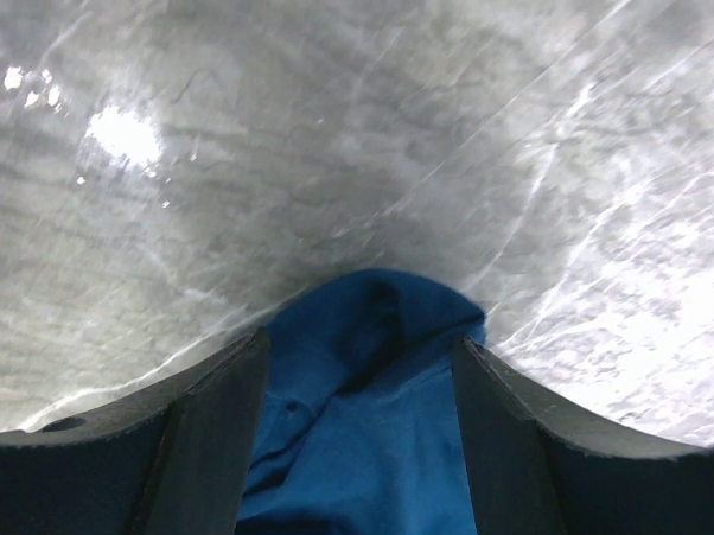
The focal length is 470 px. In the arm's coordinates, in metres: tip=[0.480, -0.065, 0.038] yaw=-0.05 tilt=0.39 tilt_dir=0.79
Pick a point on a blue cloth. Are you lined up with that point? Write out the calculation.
Blue cloth: pixel (357, 477)
Spot straight below the gripper: (344, 298)
Gap right in the image ≈ 0.003 m
Gap up in the image ≈ -0.111 m
Image right, in the arm's axes = (cos(yaw), sin(yaw)) = (cos(-0.05), sin(-0.05)) = (0.999, -0.050)
Image up, in the arm's axes = (-sin(yaw), cos(yaw)) = (0.050, 0.999)
Move = gap right × image right + gap up × image up = 0.003 × (0.999, -0.050) + (-0.111) × (0.050, 0.999) = (-0.003, -0.111) m
New position = tip + move = (0.480, -0.065) + (-0.003, -0.111) = (0.477, -0.176) m
Length of the move = √((-0.003)² + (-0.111)²) = 0.111 m
Lined up (within 0.02 m)? 0.111 ≥ 0.02, so no
